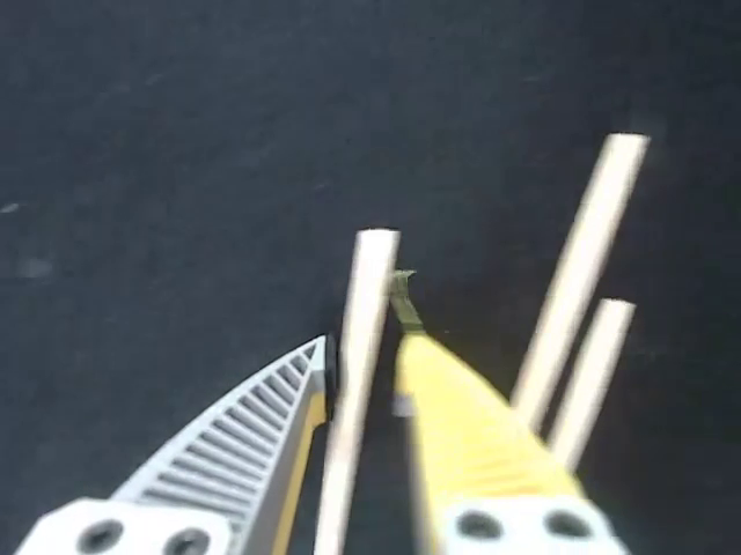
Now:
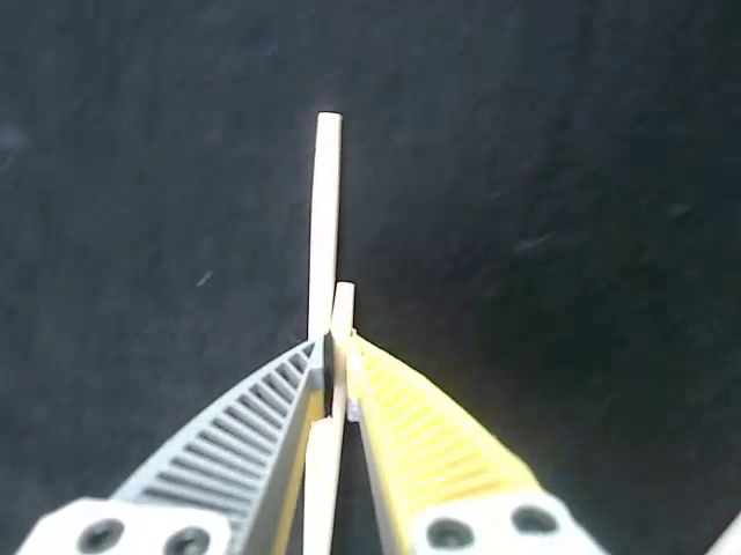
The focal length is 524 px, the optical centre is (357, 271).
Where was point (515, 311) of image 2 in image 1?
hidden
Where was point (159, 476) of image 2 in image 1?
on the gripper
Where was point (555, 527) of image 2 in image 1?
on the gripper
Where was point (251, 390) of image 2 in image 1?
on the gripper
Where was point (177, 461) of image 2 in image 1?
on the gripper
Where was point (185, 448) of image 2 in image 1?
on the gripper
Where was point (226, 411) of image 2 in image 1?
on the gripper
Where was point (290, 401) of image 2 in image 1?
on the gripper
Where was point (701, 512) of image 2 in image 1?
out of view
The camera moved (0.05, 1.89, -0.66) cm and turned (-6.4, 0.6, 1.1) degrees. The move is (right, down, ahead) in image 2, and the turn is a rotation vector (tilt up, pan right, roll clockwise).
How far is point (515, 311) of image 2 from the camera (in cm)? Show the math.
Match in image 1: hidden, so can't triangulate
Depth by eye: about 12.3 cm
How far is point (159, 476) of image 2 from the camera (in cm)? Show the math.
Match in image 1: it moves with the camera, so can't triangulate
Depth by eye: about 8.5 cm
